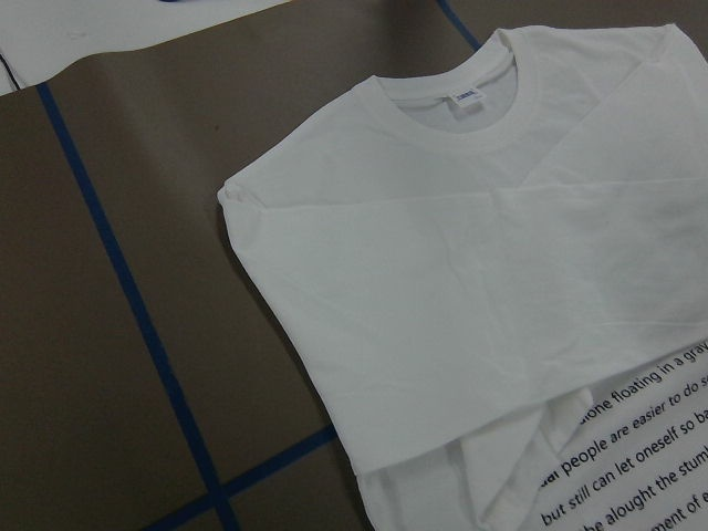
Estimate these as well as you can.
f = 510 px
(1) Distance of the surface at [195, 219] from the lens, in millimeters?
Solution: 422
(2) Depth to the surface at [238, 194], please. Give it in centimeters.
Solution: 43.1
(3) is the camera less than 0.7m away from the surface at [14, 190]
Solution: Yes.
